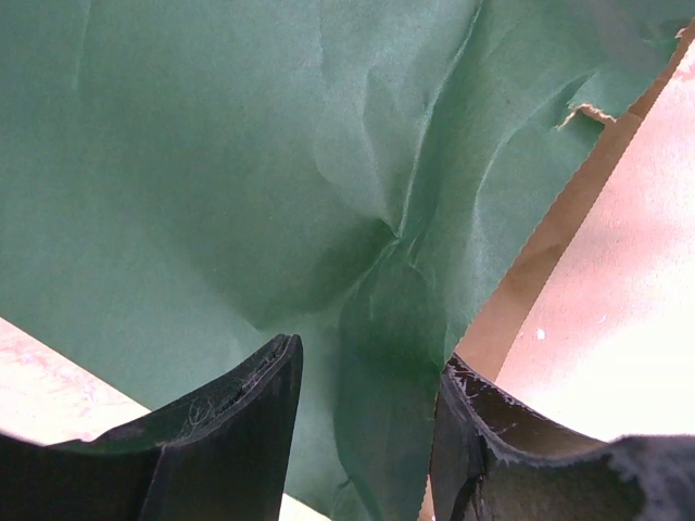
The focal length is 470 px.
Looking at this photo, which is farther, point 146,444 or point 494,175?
point 494,175

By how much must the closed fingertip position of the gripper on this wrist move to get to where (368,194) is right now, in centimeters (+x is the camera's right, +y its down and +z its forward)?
(0.4, -5.1, 3.2)

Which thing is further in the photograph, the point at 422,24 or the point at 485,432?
the point at 422,24

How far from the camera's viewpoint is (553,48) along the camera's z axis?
0.148 metres

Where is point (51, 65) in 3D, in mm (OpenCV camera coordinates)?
(-124, -82, 206)

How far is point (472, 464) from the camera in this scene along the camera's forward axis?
0.068 metres

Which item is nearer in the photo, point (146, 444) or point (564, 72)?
point (146, 444)

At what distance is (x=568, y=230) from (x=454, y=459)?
22.8 cm

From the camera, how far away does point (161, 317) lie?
0.213 metres

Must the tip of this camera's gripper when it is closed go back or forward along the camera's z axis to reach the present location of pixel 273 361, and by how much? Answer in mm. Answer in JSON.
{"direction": "back", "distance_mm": 32}

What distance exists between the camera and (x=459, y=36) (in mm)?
165

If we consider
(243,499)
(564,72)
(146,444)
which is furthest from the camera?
(564,72)

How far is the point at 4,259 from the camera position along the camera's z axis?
0.222 metres

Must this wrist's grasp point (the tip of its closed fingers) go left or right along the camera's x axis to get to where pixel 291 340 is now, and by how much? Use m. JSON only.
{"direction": "left", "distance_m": 0.020}

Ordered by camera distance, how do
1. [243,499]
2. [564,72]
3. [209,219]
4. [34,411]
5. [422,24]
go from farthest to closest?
[34,411]
[209,219]
[422,24]
[564,72]
[243,499]

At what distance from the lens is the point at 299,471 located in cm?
18.4

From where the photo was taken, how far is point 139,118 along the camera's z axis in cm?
20.2

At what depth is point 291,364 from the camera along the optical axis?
131 mm

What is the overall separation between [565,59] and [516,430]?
0.413ft

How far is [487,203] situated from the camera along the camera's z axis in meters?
0.149

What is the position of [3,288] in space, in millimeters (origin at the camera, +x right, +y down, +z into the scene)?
(-157, 13, 224)

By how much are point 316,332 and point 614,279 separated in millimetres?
189

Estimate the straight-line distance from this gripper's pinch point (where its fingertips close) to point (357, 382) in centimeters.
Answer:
3.4

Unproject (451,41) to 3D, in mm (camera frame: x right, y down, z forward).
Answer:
(37, -79, 166)

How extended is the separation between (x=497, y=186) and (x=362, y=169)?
0.054 m

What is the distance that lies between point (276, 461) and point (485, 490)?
6.7 centimetres

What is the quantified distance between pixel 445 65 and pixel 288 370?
0.393ft
